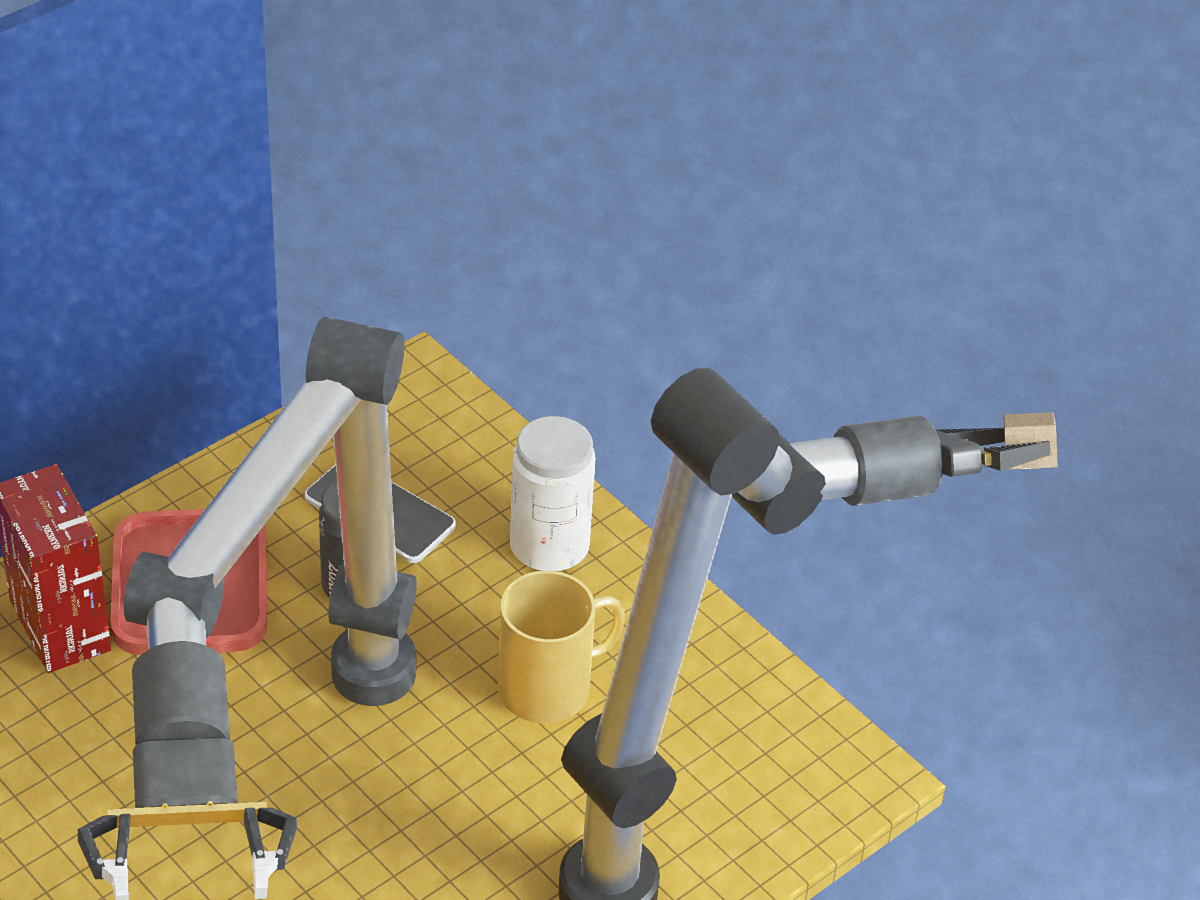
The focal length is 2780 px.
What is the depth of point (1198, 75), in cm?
428.1
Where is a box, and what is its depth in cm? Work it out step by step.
Pixel: (53, 568)
Opposite edges: (38, 470), (68, 665)
Apparent size = sqrt((68 - 38)**2 + (665 - 470)**2) = 197 px
True size ~ 18.6 cm
Distance from the camera = focal length * true size / apparent size = 2780 * 18.6 / 197 = 262.5 cm
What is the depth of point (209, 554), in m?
2.224
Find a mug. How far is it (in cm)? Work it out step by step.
Pixel: (550, 645)
Opposite edges: (512, 712), (579, 581)
Apparent size = sqrt((579 - 512)**2 + (712 - 581)**2) = 147 px
True size ~ 13.6 cm
Distance from the camera = focal length * true size / apparent size = 2780 * 13.6 / 147 = 257.2 cm
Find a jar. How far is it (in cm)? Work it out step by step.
Pixel: (552, 493)
Opposite edges: (549, 570), (555, 416)
Apparent size = sqrt((555 - 549)**2 + (570 - 416)**2) = 154 px
True size ~ 15.4 cm
Distance from the camera = focal length * true size / apparent size = 2780 * 15.4 / 154 = 278.0 cm
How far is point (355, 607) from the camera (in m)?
2.462
